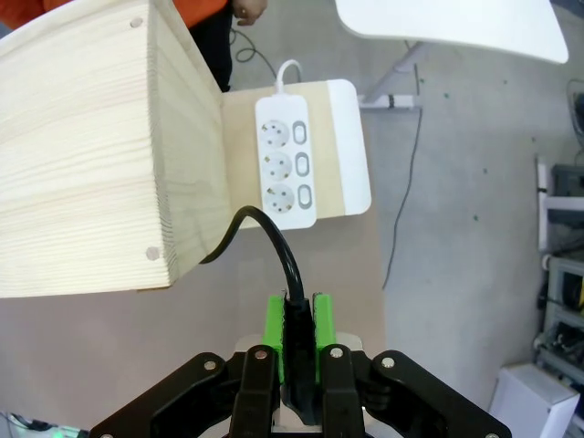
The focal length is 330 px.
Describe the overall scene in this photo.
A black gripper with green fingertips holds a black cable beside a pale wooden box on a table. A white multi-socket unit lies on a board nearby, and a person in an orange top stands at the upper left. Beyond the table there is a grey floor with white furniture and some equipment at the right.
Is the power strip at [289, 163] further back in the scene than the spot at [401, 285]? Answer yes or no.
no
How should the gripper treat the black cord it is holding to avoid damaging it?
Grip firmly, without sharp bends or yanking.
